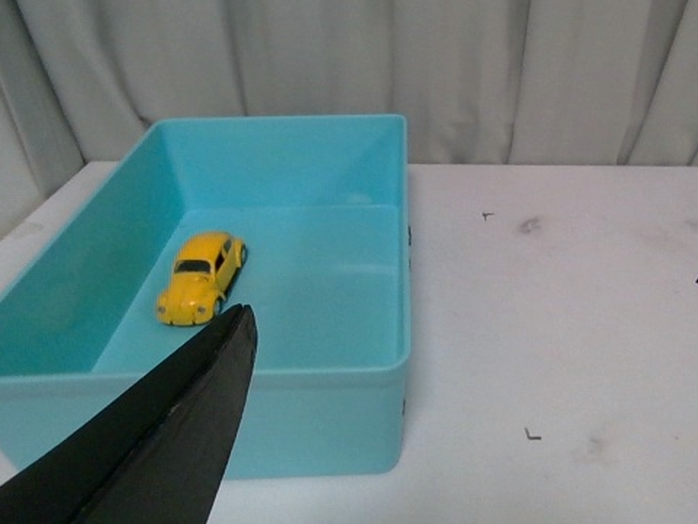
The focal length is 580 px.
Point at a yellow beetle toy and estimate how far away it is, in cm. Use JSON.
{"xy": [203, 276], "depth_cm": 44.8}
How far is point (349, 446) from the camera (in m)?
0.336
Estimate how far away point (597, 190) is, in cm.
65.4
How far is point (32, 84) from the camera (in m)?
0.591
